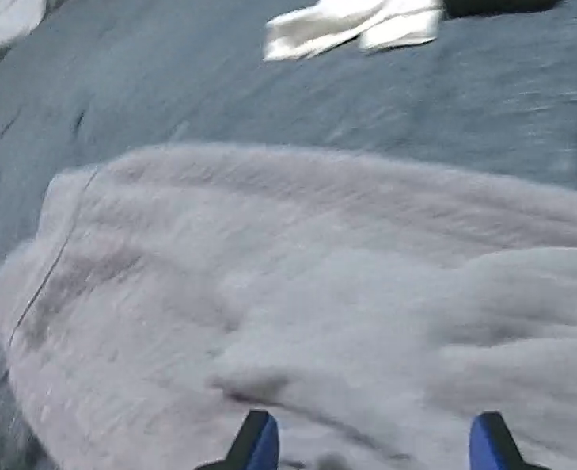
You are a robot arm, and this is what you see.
What's the camera's distance to point (x=220, y=84), in inches? Round it. Reply in plain English.
=> Its depth is about 16 inches.
At what distance from the camera does point (x=70, y=268) appear, in inches? Round it. Reply in plain English.
=> 10 inches from the camera.
how much further back is point (x=492, y=238) compared to point (x=509, y=460)
Answer in inches. Round it. Reply in plain English.
=> Looks like 4 inches.
How far back from the lens is point (x=109, y=353), in inches? Round it. Reply in plain English.
=> 9 inches from the camera.
